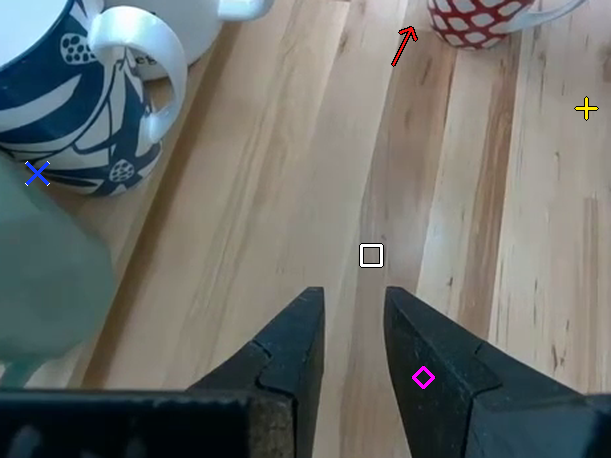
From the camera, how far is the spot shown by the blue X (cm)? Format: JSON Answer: {"value_cm": 20.4}
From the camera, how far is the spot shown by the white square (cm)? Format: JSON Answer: {"value_cm": 26.5}
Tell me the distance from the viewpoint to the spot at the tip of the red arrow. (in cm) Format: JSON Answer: {"value_cm": 32.4}
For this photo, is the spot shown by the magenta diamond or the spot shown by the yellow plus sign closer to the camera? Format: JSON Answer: {"value": "spot shown by the magenta diamond"}
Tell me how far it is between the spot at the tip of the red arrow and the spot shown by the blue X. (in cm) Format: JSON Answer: {"value_cm": 27.0}
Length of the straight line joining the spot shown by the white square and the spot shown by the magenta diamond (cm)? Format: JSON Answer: {"value_cm": 19.0}
